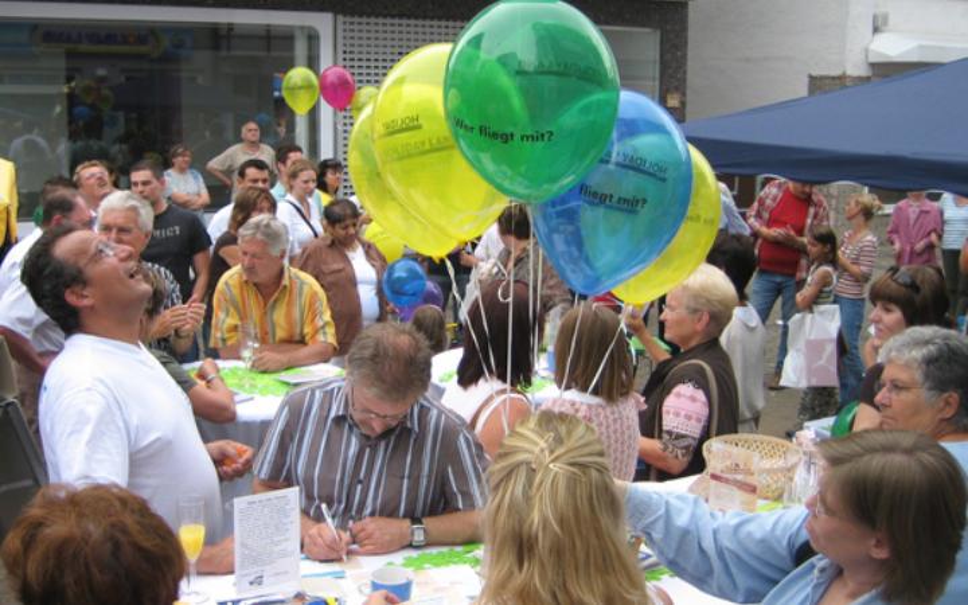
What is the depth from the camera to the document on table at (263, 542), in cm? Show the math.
Edge pixels: (267, 491), (269, 596)
Real span across the line of sight ≈ 27.5 cm
Apparent span = √((269 − 267)² + (596 − 491)²) = 105 px
Focal length ≈ 1000 px
Depth = focal length × real span ÷ apparent span = 1000 × 27.5 ÷ 105 = 261.9 cm
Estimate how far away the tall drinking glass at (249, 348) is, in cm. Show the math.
Edge pixels: (251, 322), (248, 368)
Real span across the line of sight ≈ 23.4 cm
Apparent span = √((251 − 248)² + (368 − 322)²) = 46 px
Depth = focal length × real span ÷ apparent span = 1000 × 23.4 ÷ 46 = 508.7 cm
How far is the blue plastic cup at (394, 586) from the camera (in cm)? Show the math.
Edge pixels: (370, 583), (413, 583)
Real span across the line of sight ≈ 11.1 cm
Apparent span = 413 − 370 = 43 px
Depth = focal length × real span ÷ apparent span = 1000 × 11.1 ÷ 43 = 258.1 cm
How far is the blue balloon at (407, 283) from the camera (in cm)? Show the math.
Edge pixels: (405, 257), (405, 308)
Real span across the line of sight ≈ 32.7 cm
Apparent span = 308 − 257 = 51 px
Depth = focal length × real span ÷ apparent span = 1000 × 32.7 ÷ 51 = 641.2 cm
